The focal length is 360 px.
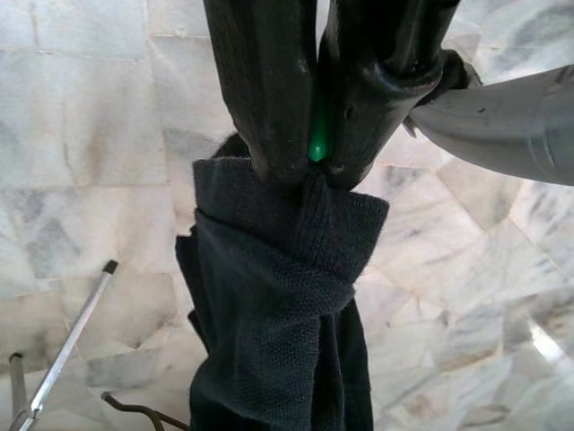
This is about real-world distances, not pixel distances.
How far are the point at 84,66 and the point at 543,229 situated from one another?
1362 mm

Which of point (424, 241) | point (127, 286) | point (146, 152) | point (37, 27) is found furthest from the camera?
point (424, 241)

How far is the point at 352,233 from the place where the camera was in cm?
8.4

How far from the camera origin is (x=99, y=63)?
0.643 metres

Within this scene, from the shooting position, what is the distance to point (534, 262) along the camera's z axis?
1.254m

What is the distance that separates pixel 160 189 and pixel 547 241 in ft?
4.113

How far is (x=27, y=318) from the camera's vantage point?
0.904 meters

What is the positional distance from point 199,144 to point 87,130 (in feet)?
0.718

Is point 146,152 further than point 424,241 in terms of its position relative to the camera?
No

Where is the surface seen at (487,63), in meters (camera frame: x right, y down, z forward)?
(0.456, -0.360, 0.801)

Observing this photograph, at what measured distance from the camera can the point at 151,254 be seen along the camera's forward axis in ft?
2.915

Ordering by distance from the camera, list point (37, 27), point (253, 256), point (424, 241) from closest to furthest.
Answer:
point (253, 256)
point (37, 27)
point (424, 241)

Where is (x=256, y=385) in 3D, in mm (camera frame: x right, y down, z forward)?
(-9, 47, 102)

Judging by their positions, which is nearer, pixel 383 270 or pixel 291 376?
pixel 291 376

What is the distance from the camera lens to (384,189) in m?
0.942

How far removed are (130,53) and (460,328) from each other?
142.8 cm

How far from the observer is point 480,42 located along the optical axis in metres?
0.771

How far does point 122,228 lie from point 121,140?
0.217 meters

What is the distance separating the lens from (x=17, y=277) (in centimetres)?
84.1

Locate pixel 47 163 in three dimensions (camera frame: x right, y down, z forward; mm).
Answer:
(-490, -118, 720)

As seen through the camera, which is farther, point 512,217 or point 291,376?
point 512,217

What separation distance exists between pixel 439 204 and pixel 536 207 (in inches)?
14.13

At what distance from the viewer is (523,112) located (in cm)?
27.6
